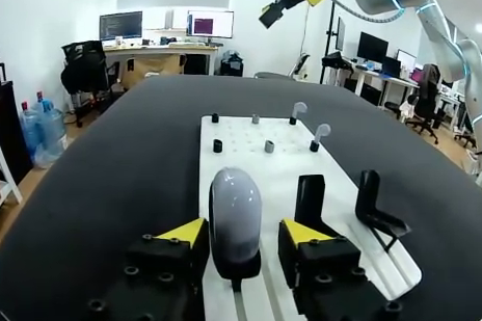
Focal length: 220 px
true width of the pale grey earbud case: 2.5 cm
